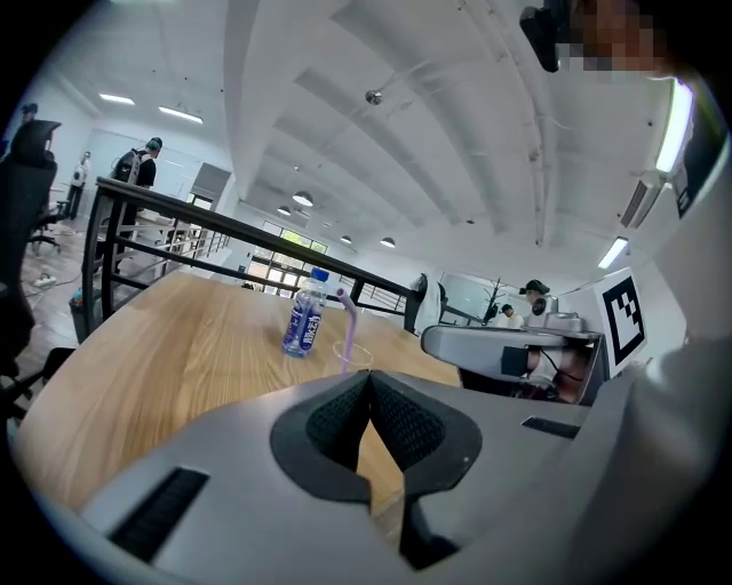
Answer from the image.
Looking at pixel (466, 253) and pixel (418, 419), the camera sits closer to pixel (418, 419).
Looking at pixel (372, 259) and pixel (247, 320), the camera sits closer to pixel (247, 320).
The distance between the camera and pixel (495, 157) comes out to 223 cm.
Pixel (503, 369) appears at a camera distance of 10 cm.
The depth of pixel (303, 237) is 697 cm.
